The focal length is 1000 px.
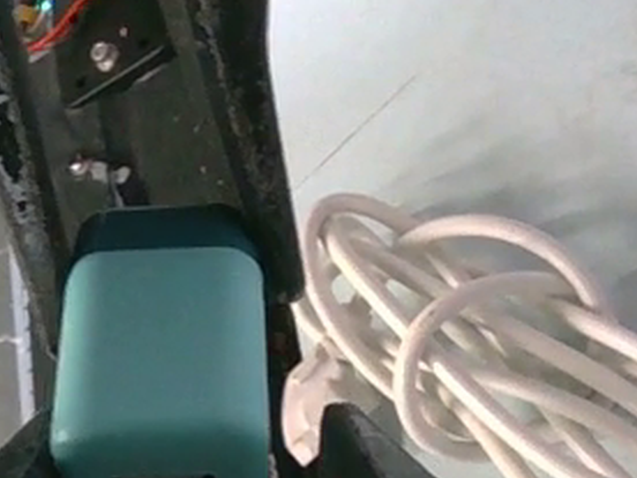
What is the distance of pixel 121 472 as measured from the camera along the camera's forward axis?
113mm

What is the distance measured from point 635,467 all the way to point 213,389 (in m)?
0.221

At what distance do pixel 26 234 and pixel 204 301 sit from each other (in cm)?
2.6

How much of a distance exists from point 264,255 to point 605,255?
0.218m

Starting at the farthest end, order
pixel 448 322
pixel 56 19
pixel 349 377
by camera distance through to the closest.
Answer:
pixel 56 19, pixel 349 377, pixel 448 322

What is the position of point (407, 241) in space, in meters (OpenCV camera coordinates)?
(0.028, 0.001, 0.333)

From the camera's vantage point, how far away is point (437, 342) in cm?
30.1

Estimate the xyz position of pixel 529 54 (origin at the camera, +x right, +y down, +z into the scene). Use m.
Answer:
(0.074, -0.065, 0.372)

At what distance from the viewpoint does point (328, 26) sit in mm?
425

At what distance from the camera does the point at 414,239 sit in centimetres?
33.1

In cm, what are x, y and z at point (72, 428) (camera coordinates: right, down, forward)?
(-2.9, 2.2, 11.2)

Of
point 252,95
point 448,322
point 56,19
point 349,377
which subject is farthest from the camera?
point 56,19

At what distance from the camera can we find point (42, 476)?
113 millimetres

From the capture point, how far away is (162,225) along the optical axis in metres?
0.135

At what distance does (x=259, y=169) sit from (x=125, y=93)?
35.7 centimetres

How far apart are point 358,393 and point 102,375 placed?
225mm

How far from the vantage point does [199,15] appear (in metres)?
0.123

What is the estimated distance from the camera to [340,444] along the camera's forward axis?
123 mm

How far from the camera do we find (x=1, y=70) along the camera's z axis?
0.116 metres

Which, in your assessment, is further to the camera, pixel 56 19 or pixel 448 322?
pixel 56 19

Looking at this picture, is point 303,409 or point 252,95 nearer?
point 252,95

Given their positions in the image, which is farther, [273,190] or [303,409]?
[303,409]

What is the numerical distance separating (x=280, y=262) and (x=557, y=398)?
183 mm
